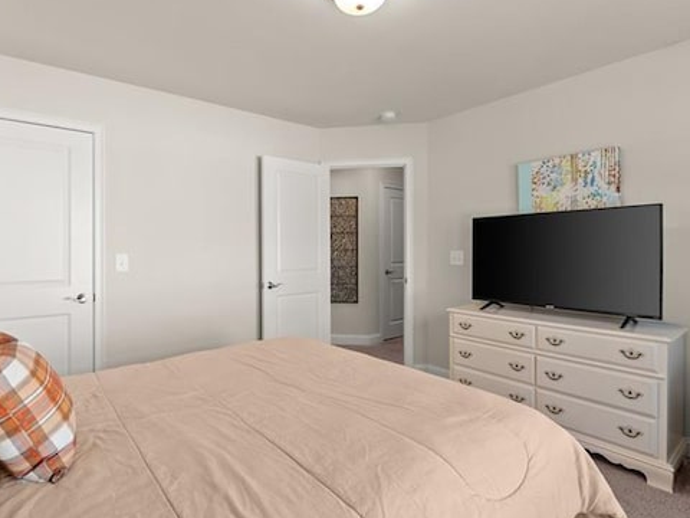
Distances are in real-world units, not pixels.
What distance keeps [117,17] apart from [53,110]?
931 millimetres

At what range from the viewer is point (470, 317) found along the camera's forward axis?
122 inches

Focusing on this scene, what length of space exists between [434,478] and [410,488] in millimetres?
83

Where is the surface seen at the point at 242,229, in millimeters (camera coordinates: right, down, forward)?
(-882, -253, 3525)

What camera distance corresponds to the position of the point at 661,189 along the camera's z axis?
2682 millimetres

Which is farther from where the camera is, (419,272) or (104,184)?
(419,272)

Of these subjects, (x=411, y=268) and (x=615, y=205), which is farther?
(x=411, y=268)

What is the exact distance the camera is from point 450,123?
149 inches

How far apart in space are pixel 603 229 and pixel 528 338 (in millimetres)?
789

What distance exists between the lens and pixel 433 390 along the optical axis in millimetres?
1592

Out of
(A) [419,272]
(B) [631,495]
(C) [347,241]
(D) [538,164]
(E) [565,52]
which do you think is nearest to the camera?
(B) [631,495]

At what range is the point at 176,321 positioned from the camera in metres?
3.11

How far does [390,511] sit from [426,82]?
278 cm

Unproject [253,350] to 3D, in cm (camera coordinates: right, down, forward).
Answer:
(-47, 46, 212)

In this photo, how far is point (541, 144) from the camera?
3230mm

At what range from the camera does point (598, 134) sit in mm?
2927

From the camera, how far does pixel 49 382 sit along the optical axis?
43.2 inches

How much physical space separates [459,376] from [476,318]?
458 millimetres

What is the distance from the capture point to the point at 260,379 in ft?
5.63

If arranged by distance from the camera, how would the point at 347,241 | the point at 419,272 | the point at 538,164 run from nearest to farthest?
the point at 538,164 → the point at 419,272 → the point at 347,241

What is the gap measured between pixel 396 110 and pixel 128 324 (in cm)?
268

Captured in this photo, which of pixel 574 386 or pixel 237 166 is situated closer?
pixel 574 386

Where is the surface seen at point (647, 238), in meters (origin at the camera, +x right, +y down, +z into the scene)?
(1.66, -0.12, 2.48)
